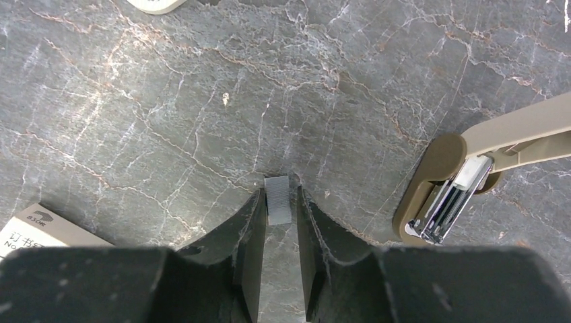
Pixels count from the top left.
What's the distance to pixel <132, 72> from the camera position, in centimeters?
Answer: 12.9 cm from the camera.
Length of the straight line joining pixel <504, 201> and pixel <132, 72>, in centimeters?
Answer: Looks like 22.0 cm.
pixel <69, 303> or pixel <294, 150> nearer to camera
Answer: Closer: pixel <69, 303>
